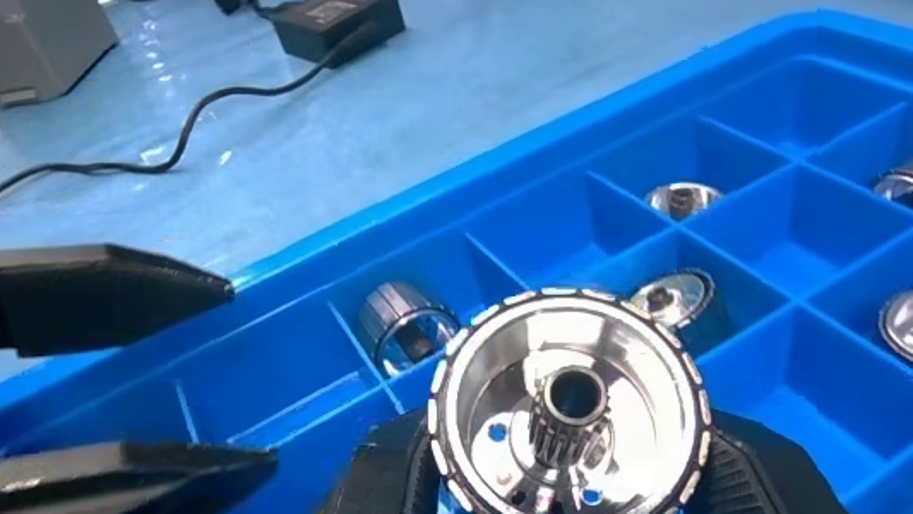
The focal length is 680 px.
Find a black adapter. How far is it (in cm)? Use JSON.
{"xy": [336, 17], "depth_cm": 46.3}
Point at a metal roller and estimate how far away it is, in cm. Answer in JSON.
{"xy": [567, 429], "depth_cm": 8.8}
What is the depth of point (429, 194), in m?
0.23
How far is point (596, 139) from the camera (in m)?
0.25
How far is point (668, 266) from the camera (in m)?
0.23
